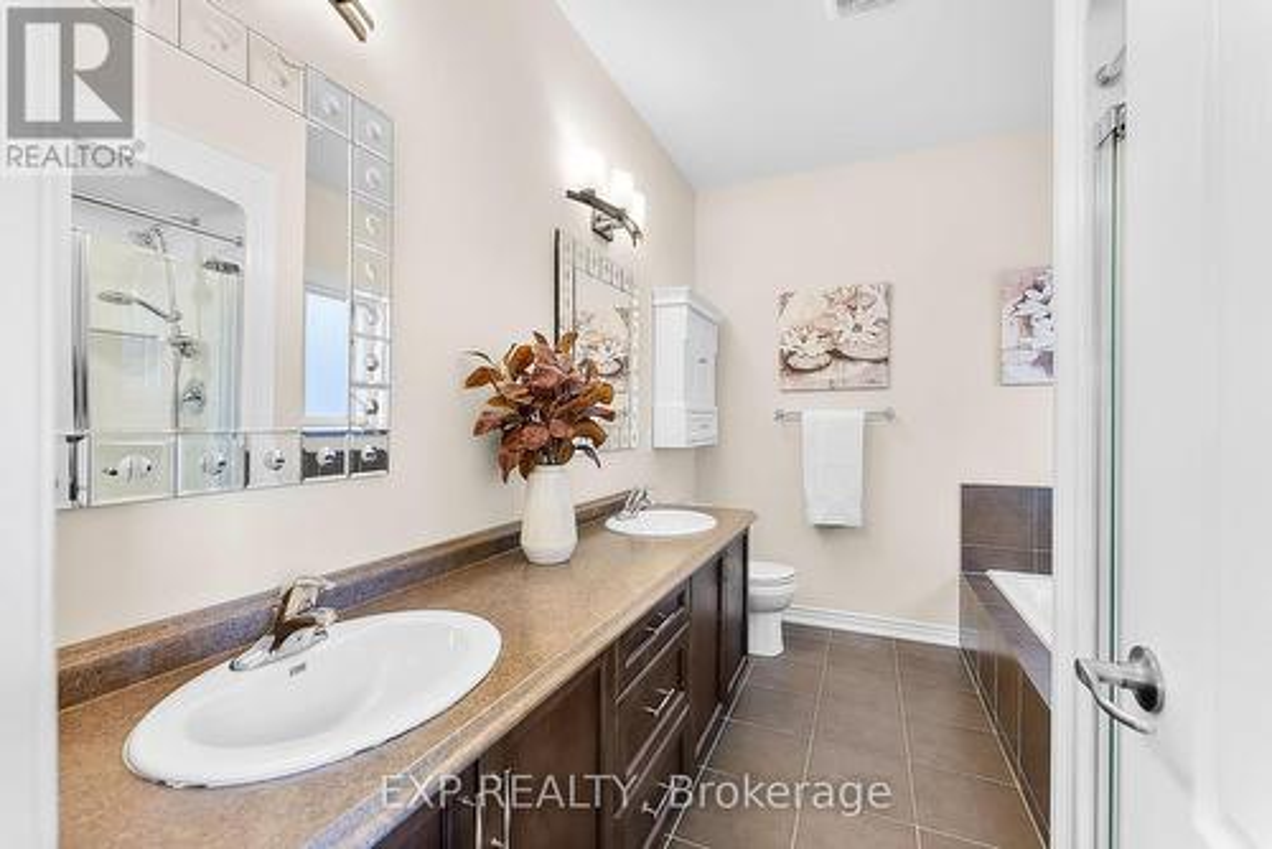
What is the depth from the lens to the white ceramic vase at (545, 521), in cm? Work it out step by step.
Edge pixels: (548, 465), (548, 565)
True span across the view ≈ 27.9 cm
Span in the image = 565 − 465 = 100 px
Focal length ≈ 550 px
Depth = focal length × true span ÷ span in the image = 550 × 27.9 ÷ 100 = 153.4 cm
